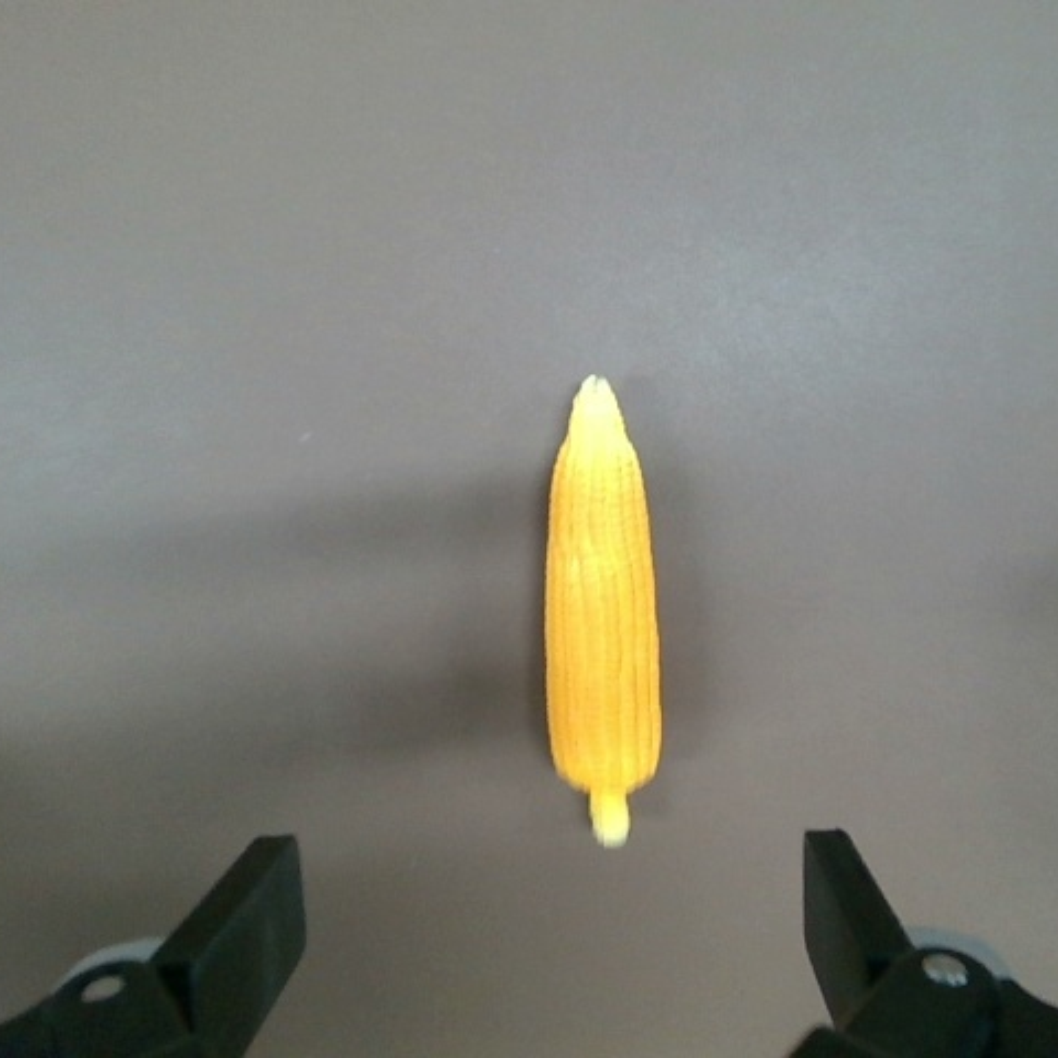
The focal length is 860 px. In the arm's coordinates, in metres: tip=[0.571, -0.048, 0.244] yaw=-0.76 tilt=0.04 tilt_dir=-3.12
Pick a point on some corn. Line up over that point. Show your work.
Corn: pixel (602, 638)
Going straight down, the gripper lands at: (595, 606)
Error right in the picture ≈ 0.002 m
Error up in the picture ≈ -0.013 m
Picture right, in the arm's axes = (cos(yaw), sin(yaw)) = (cos(-0.76), sin(-0.76)) = (0.725, -0.689)
Picture up, in the arm's axes = (-sin(yaw), cos(yaw)) = (0.689, 0.725)
Move = error right * picture right + error up * picture up = 0.002 * (0.725, -0.689) + (-0.013) * (0.689, 0.725) = (-0.008, -0.011) m
Target = tip + move = (0.571, -0.048) + (-0.008, -0.011) = (0.563, -0.059) m
Length of the move = sqrt((-0.008)^2 + (-0.011)^2) = 0.014 m
Already lined up (within 0.02 m)? 0.014 < 0.02, so yes
